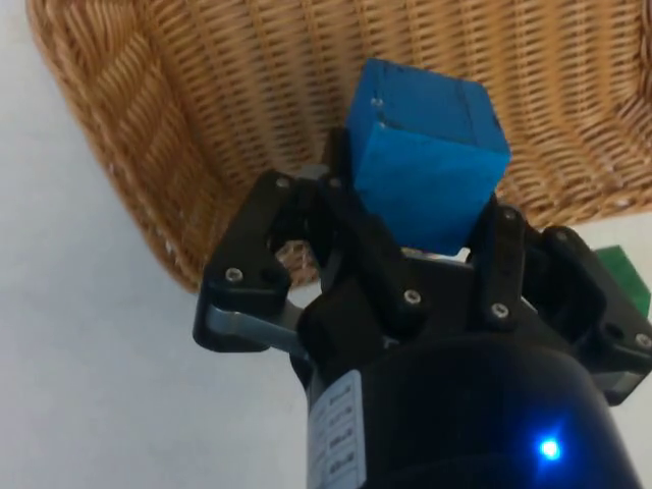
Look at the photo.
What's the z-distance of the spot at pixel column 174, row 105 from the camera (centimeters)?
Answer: About 32.8 centimeters
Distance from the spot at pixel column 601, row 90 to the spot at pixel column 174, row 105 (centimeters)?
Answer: About 23.0 centimeters
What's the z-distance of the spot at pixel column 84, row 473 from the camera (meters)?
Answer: About 0.568 meters
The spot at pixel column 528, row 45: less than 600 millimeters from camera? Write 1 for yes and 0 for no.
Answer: 1
